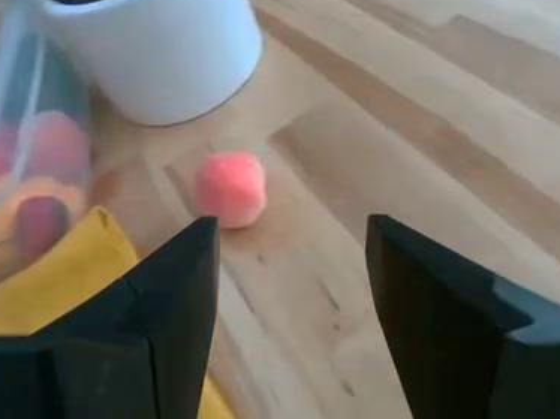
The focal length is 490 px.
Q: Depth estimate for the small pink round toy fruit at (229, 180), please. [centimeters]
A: Looks like 18.9 centimeters.
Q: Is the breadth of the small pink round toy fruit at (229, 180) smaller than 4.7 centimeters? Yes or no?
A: Yes
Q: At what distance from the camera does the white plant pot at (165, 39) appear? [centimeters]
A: Looks like 21.6 centimeters.
